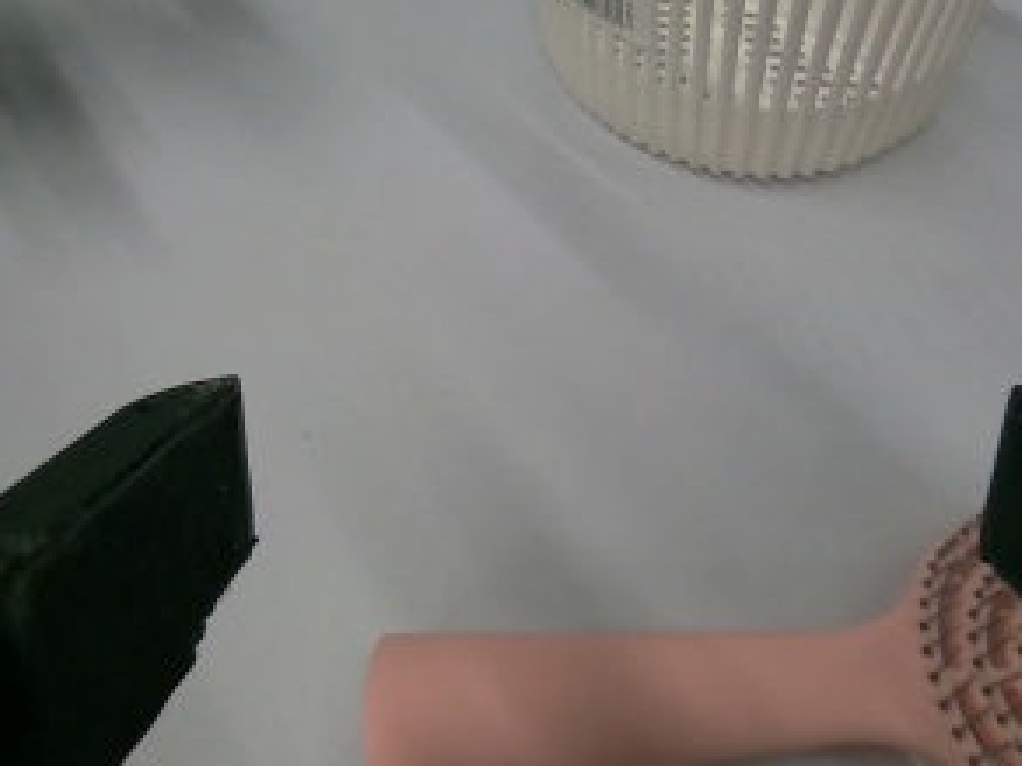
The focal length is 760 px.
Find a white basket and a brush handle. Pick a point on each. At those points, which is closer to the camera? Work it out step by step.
White basket: pixel (757, 43), depth: about 20.0 cm
Brush handle: pixel (484, 701), depth: about 13.9 cm
Compare the depths: 13.9 < 20.0
Closer: brush handle
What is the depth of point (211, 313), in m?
0.234
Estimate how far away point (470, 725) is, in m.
0.137
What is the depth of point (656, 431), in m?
0.198
